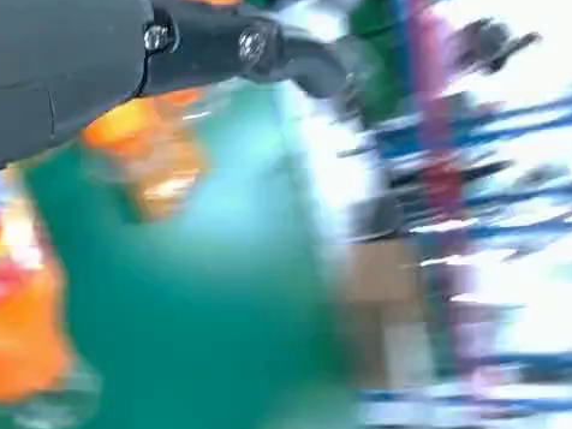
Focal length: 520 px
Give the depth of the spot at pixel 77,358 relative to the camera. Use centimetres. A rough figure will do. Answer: 36 cm.
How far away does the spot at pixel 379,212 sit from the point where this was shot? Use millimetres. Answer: 1175 mm.
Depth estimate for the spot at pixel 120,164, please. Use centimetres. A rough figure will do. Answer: 41 cm.
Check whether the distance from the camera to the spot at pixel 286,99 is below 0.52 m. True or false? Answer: False.
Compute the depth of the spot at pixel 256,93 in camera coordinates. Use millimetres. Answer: 723 mm.
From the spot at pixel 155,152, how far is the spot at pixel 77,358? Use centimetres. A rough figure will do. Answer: 19 cm.
